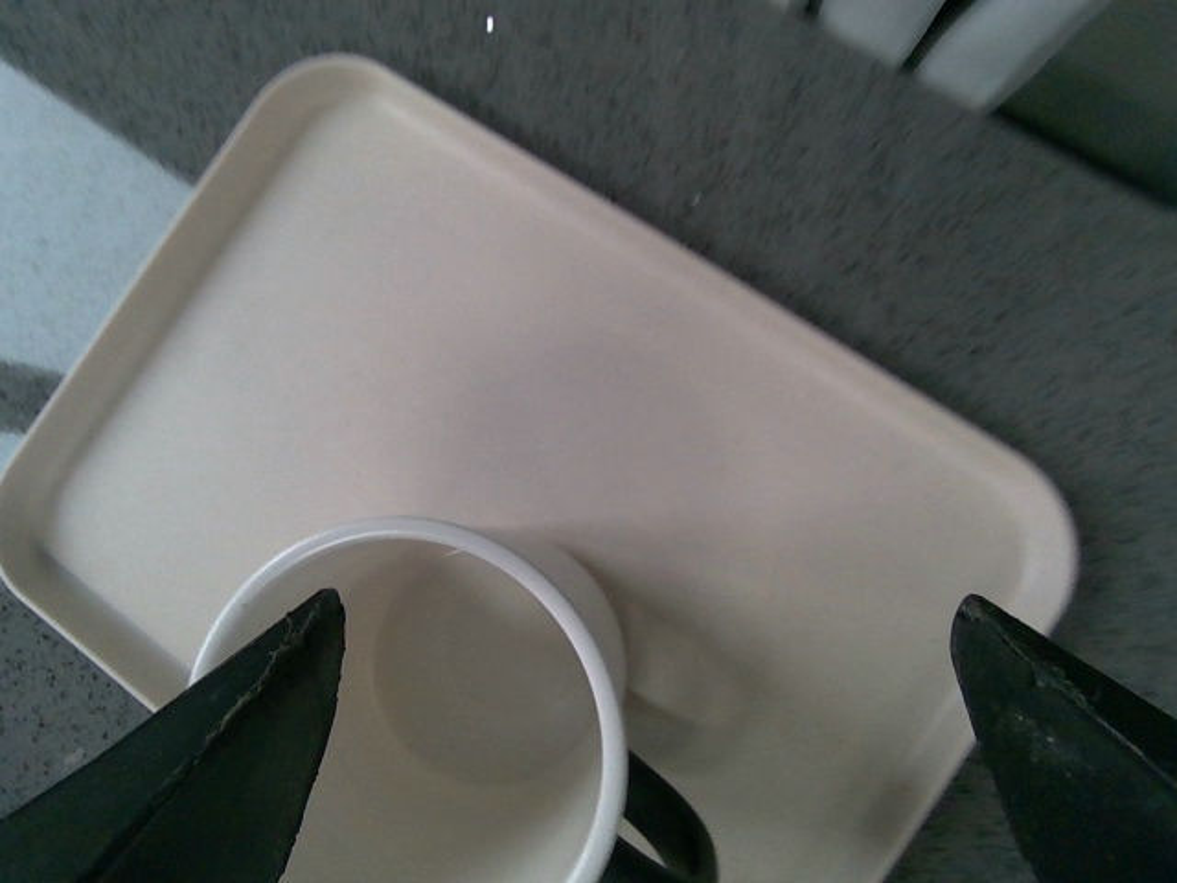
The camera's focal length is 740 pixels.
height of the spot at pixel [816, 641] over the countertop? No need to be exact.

about 0 mm

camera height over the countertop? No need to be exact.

about 239 mm

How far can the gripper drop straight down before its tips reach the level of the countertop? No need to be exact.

about 136 mm

